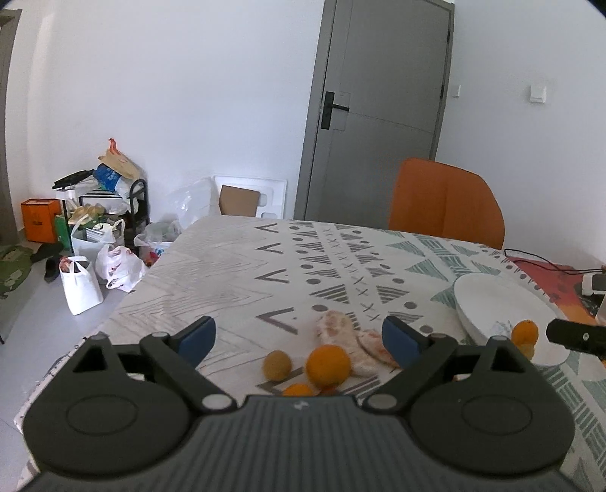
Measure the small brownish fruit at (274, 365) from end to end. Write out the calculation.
True size ≈ 2.6 cm
Edge pixels: (266, 355), (286, 378)
Apparent size = √((286 - 266)² + (378 - 355)²) = 30 px
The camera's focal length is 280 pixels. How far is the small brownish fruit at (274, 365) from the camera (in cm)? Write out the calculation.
Depth = focal length · true size / apparent size = 280 · 2.6 / 30 = 24.3 cm
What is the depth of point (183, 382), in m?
0.065
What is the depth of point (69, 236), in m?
1.488
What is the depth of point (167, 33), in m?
1.192
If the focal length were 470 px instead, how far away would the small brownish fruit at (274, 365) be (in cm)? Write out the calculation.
Depth = focal length · true size / apparent size = 470 · 2.6 / 30 = 40.7 cm
